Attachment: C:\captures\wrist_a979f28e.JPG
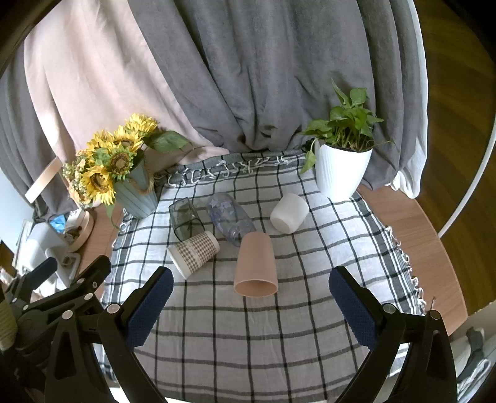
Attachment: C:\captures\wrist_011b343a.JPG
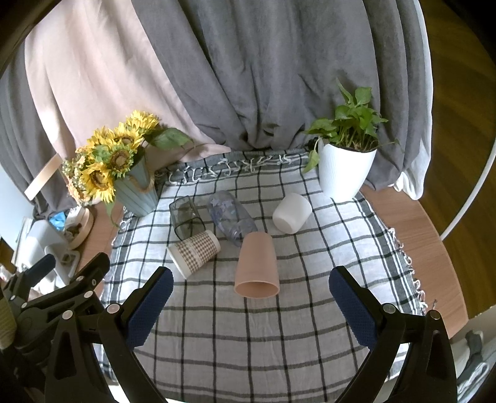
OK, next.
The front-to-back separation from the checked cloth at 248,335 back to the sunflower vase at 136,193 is 6.0 inches.
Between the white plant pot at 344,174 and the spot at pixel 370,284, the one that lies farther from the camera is the white plant pot at 344,174.
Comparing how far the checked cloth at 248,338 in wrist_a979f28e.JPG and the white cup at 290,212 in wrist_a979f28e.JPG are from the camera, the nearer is the checked cloth.
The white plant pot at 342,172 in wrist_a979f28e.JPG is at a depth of 14.8 inches.
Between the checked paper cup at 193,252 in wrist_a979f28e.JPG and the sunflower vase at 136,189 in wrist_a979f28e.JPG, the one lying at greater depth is the sunflower vase.
